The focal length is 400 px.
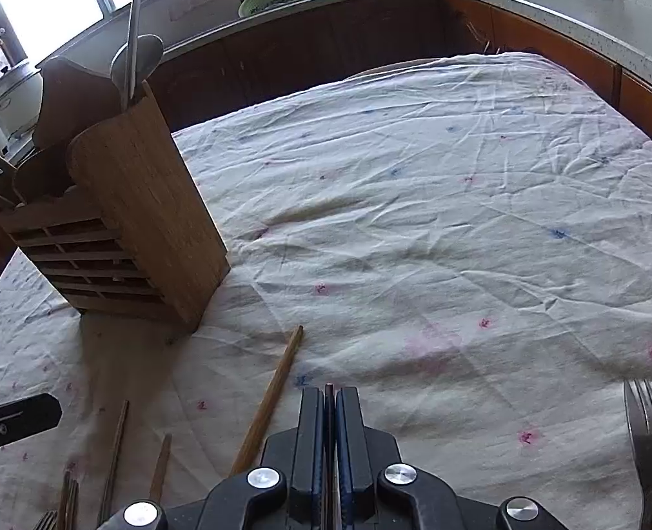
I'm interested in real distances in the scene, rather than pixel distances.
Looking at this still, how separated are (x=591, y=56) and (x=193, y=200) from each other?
1.725 feet

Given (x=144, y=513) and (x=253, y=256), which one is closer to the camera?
(x=144, y=513)

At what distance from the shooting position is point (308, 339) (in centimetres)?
21.1

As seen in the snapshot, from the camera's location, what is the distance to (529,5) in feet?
1.617

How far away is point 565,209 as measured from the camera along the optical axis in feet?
0.733

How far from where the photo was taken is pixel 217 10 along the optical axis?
4.875 ft

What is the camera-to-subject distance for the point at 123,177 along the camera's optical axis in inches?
7.21

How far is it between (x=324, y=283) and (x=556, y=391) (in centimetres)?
14.2

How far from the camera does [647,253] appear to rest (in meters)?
0.180

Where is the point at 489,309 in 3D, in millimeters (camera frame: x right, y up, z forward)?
(84, -22, 191)

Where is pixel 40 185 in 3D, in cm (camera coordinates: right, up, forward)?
(-17.2, 5.2, 19.2)

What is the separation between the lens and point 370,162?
31.9cm

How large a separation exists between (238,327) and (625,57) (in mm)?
489

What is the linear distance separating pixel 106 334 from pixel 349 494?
254 millimetres

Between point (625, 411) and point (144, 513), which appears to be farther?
point (625, 411)

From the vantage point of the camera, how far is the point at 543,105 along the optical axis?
0.327 m

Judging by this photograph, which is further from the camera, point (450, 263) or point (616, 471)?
point (450, 263)

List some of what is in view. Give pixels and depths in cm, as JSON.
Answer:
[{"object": "metal spoon", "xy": [149, 49], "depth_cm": 18.5}]
